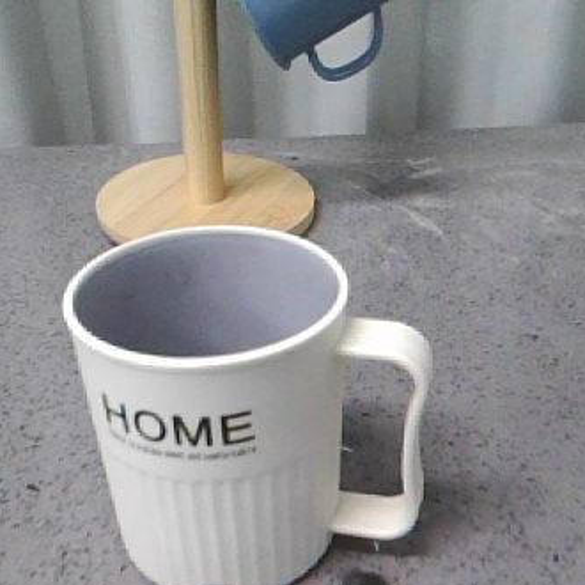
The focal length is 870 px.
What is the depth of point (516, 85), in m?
0.603
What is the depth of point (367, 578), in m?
0.114
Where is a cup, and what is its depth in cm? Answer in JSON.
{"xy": [218, 417], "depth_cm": 22.3}
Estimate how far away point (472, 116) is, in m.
0.614
